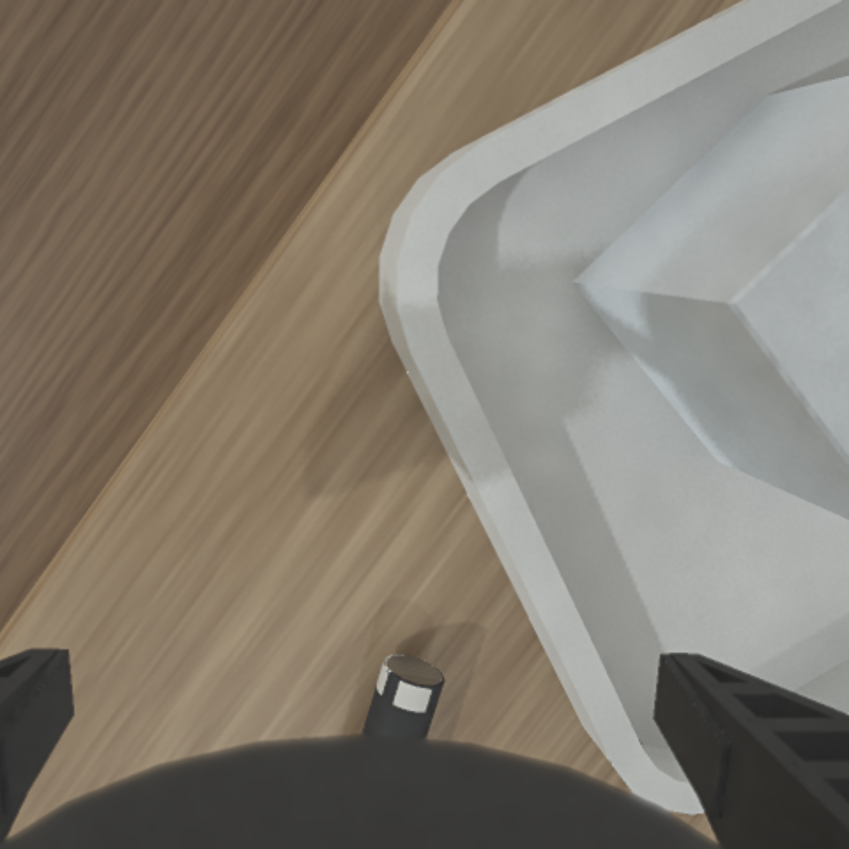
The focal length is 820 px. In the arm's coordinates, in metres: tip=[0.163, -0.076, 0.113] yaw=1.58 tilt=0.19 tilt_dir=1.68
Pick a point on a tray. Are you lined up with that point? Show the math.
Tray: at (639, 464)
Spot straight below the gripper: (323, 560)
Error right in the picture ≈ 0.072 m
Error up in the picture ≈ 0.020 m
Picture right, in the arm's axes = (cos(yaw), sin(yaw)) = (cos(1.58), sin(1.58)) = (-0.009, 1.000)
Picture up, in the arm's axes = (-sin(yaw), cos(yaw)) = (-1.000, -0.009)
Move = error right × picture right + error up × picture up = 0.072 × (-0.009, 1.000) + 0.020 × (-1.000, -0.009) = (-0.021, 0.072) m
New position = tip + move = (0.163, -0.076) + (-0.021, 0.072) = (0.142, -0.004) m
Distance to move = √((-0.021)² + 0.072²) = 0.075 m
Lined up (within 0.02 m)? 0.075 ≥ 0.02, so no
